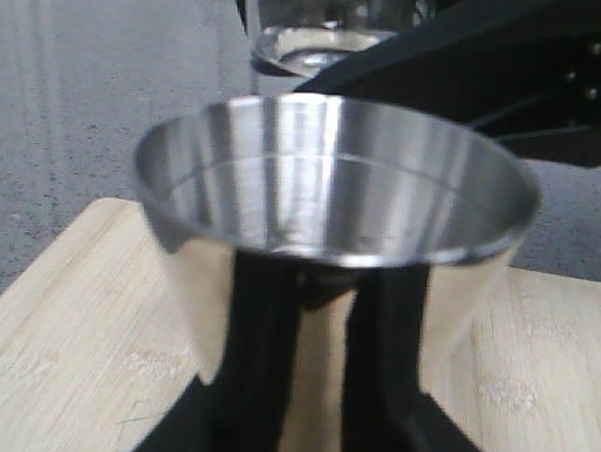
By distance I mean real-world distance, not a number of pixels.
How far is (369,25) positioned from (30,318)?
173 mm

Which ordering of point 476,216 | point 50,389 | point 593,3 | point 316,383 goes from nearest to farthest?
point 316,383 < point 476,216 < point 593,3 < point 50,389

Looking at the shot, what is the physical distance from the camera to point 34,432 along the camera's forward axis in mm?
209

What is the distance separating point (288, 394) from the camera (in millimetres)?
76

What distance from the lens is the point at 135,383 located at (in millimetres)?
230

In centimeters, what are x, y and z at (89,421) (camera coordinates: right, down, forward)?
(-6.6, 6.1, 21.5)

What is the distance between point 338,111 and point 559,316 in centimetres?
21.4

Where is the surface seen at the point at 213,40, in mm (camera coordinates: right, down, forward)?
(-84, -179, 651)

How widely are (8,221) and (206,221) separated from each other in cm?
27.3

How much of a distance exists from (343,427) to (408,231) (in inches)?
1.42

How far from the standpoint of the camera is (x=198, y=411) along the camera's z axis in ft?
0.301

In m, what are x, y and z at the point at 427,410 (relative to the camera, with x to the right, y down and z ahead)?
(0.017, 0.025, 0.093)

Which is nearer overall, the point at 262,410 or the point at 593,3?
the point at 262,410

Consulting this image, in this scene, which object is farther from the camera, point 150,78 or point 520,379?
point 150,78

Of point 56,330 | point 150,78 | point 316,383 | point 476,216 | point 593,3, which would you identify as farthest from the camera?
point 150,78

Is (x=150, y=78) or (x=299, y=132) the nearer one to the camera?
(x=299, y=132)

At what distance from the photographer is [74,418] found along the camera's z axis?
215 millimetres

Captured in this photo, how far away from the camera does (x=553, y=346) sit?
0.879 feet

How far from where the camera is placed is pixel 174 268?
0.075 m

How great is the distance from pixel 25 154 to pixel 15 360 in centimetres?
20.5

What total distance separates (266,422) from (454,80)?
9.9 cm

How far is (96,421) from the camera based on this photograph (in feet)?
0.706

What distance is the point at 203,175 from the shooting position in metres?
0.101
